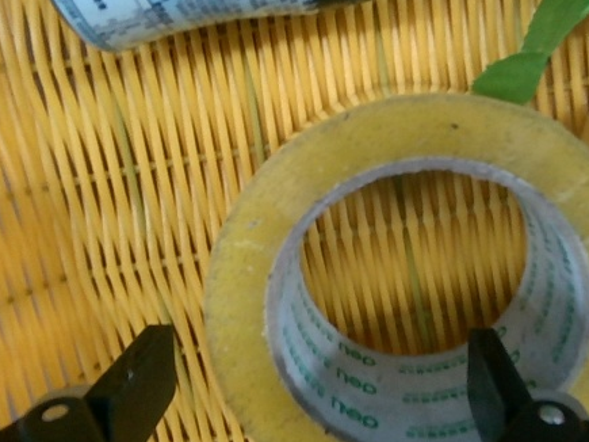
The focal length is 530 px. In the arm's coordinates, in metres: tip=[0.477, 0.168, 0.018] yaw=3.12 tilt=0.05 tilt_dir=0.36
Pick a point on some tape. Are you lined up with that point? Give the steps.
Tape: pixel (328, 406)
Where the gripper would land: (326, 342)
Offset right in the picture ≈ 0.003 m
Offset up in the picture ≈ -0.006 m
Picture right, in the arm's axes = (cos(yaw), sin(yaw)) = (cos(3.12), sin(3.12)) = (-1.000, 0.022)
Picture up, in the arm's axes = (-sin(yaw), cos(yaw)) = (-0.022, -1.000)
Move = offset right × picture right + offset up × picture up = 0.003 × (-1.000, 0.022) + (-0.006) × (-0.022, -1.000) = (-0.003, 0.006) m
New position = tip + move = (0.477, 0.168) + (-0.003, 0.006) = (0.474, 0.174) m
Distance to move = √((-0.003)² + 0.006²) = 0.007 m
Lined up (within 0.02 m)? 0.007 < 0.02, so yes
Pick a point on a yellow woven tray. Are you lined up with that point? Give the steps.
Yellow woven tray: pixel (84, 170)
Where the gripper would land: (326, 342)
Offset right in the picture ≈ -0.081 m
Offset up in the picture ≈ 0.053 m
Picture right, in the arm's axes = (cos(yaw), sin(yaw)) = (cos(3.12), sin(3.12)) = (-1.000, 0.022)
Picture up, in the arm's axes = (-sin(yaw), cos(yaw)) = (-0.022, -1.000)
Move = offset right × picture right + offset up × picture up = -0.081 × (-1.000, 0.022) + 0.053 × (-0.022, -1.000) = (0.080, -0.055) m
New position = tip + move = (0.477, 0.168) + (0.080, -0.055) = (0.557, 0.113) m
Distance to move = √(0.080² + (-0.055)²) = 0.097 m
Lined up (within 0.02 m)? 0.097 ≥ 0.02, so no
